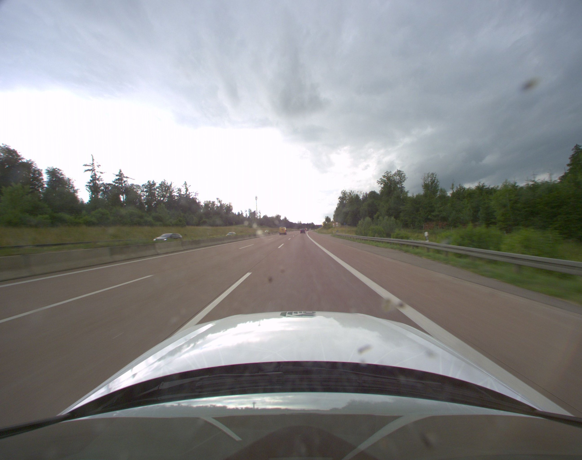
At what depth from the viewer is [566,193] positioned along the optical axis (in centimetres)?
2404

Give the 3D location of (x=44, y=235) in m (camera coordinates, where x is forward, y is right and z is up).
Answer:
(29.02, -33.41, -0.95)

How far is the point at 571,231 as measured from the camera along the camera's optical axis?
23.6 meters

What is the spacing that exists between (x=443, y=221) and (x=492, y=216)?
450 inches

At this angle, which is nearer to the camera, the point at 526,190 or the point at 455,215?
the point at 526,190

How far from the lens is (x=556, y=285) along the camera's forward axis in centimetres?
518

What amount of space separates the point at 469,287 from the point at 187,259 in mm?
12773

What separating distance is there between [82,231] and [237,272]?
4255 centimetres

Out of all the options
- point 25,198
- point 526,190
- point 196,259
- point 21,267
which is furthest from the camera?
point 25,198

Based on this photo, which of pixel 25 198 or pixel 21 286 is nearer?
pixel 21 286

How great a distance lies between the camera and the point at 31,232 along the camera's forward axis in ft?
95.7

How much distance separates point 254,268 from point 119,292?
4.37m

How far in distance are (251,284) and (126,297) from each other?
298 cm

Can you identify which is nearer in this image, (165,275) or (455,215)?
(165,275)

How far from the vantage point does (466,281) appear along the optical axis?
6.21m

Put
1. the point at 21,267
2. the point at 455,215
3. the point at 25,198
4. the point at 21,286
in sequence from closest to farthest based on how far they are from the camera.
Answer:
the point at 21,286
the point at 21,267
the point at 25,198
the point at 455,215

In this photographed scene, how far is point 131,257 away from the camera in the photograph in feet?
42.4

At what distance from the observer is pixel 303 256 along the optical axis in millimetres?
12774

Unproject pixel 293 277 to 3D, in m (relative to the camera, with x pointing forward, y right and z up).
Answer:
(7.13, -0.04, -1.56)

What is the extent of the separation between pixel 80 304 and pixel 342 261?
29.8 feet

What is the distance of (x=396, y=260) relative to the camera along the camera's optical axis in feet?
34.6

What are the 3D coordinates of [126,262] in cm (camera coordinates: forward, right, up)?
(1149, -890, -176)

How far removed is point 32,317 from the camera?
401 cm
